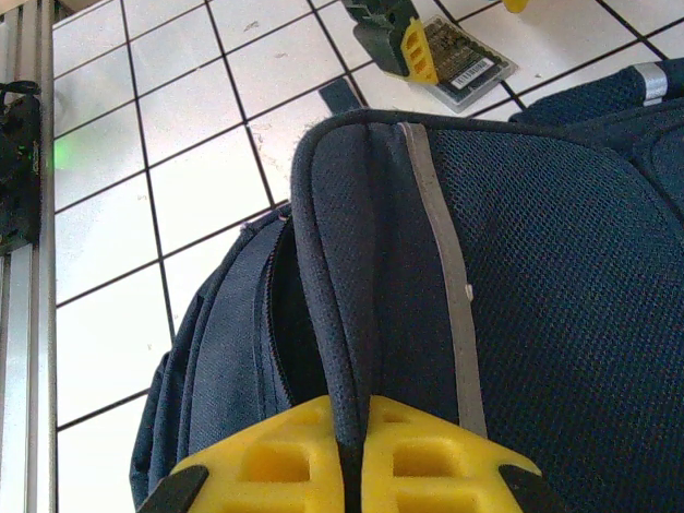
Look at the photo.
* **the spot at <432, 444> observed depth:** 70 millimeters
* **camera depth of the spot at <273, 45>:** 418 millimeters
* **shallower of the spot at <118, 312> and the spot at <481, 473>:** the spot at <481, 473>
